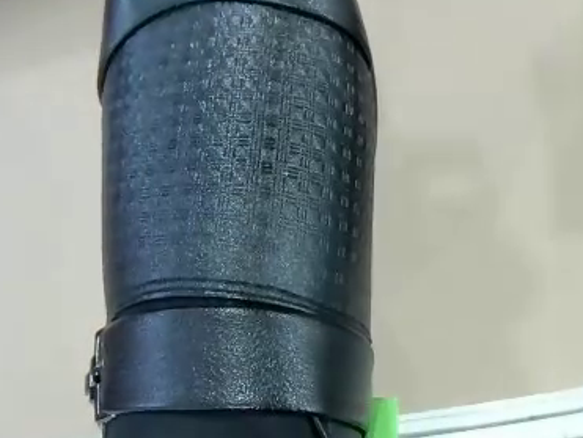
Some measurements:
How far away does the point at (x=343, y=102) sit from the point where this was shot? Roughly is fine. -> ~13 centimeters.
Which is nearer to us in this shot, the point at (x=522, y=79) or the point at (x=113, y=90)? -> The point at (x=113, y=90).
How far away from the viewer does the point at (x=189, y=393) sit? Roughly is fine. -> ~10 centimeters.
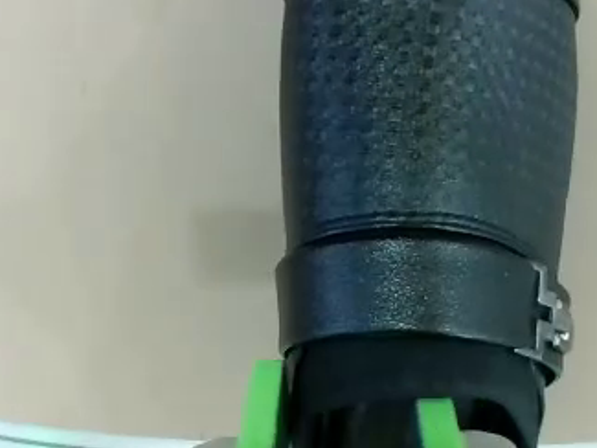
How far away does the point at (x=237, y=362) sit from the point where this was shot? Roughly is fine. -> ~25 centimeters.
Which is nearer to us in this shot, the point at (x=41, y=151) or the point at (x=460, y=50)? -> The point at (x=460, y=50).
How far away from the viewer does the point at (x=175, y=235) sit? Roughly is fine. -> ~24 centimeters.
